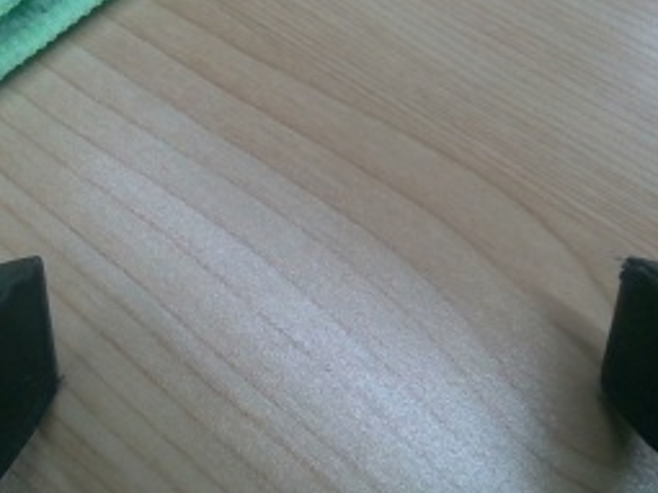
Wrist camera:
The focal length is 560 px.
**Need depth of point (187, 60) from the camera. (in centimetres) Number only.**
12.6

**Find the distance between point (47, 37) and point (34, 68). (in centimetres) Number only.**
0.8

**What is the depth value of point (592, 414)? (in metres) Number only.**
0.099

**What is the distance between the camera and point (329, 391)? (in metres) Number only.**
0.096

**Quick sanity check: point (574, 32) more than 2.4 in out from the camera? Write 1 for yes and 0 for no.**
1

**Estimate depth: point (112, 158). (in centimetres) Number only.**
11.3

